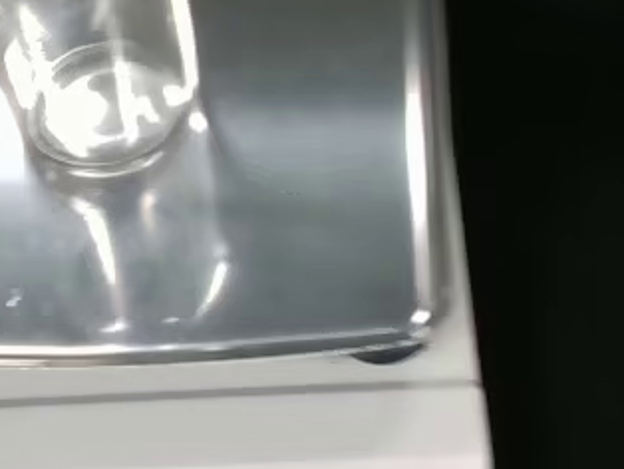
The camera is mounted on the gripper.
1. Estimate how far from the lens the point at column 469, row 34 is. [inches]
Approximately 16.1 in.
2. Estimate how far from the lens the point at column 479, row 20 is. [inches]
Approximately 16.3 in.
3. Estimate how far from the lens the point at column 68, row 219 is. [inches]
Approximately 11.8 in.
4. Estimate how far from the lens the point at column 130, row 44 is. [inches]
Approximately 12.0 in.
5. Estimate how far from the lens the point at column 458, row 239 is. [inches]
Approximately 11.7 in.
6. Estimate how far from the lens the point at column 14, row 336 is. [inches]
Approximately 11.0 in.
